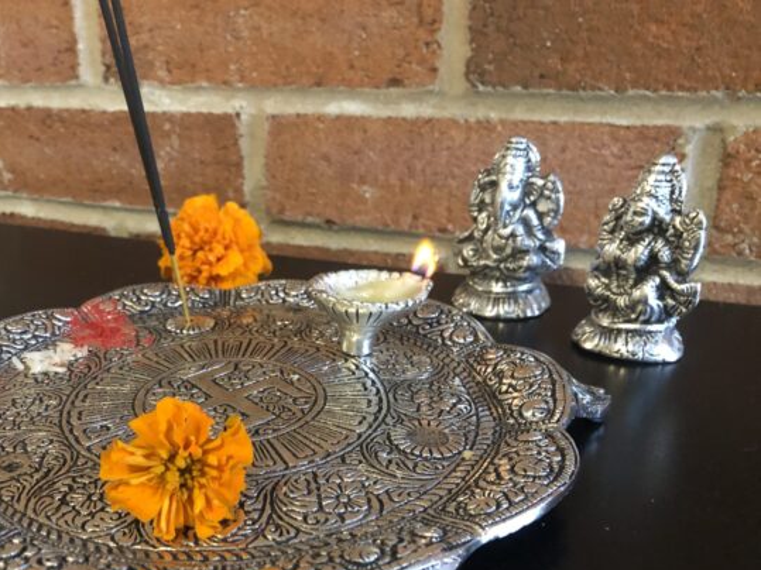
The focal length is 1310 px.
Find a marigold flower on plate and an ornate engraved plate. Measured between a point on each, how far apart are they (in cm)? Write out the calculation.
Marigold flower on plate: at (178, 470), depth ~ 33.6 cm
Ornate engraved plate: at (309, 478), depth ~ 36.1 cm
Gap in the image plane ~ 3.5 cm
Depth gap = 36.1 - 33.6 = 2.5 cm
Straight-line distance = sqrt(gap in the image plane**2 + depth gap**2) = sqrt(3.5**2 + 2.5**2) = 4.3 cm
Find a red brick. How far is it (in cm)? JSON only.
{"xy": [442, 170], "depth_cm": 63.3}
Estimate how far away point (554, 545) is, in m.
0.354
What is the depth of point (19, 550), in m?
0.327
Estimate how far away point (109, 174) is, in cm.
73.7
